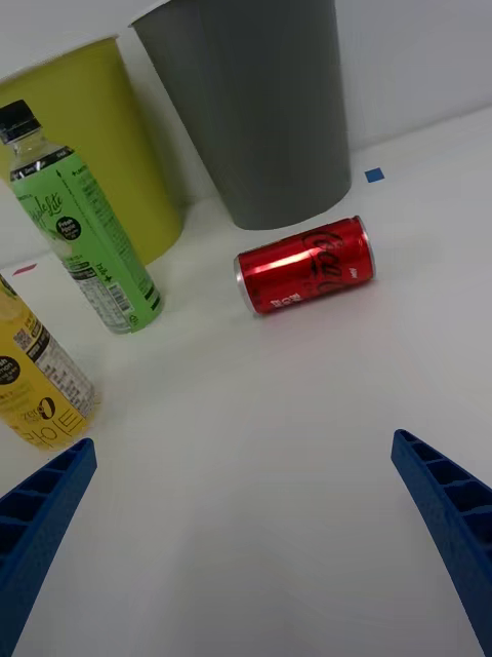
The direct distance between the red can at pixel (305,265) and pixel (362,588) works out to 210 mm.
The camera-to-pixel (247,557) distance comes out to 196 mm.
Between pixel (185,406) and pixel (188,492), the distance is 70 mm.
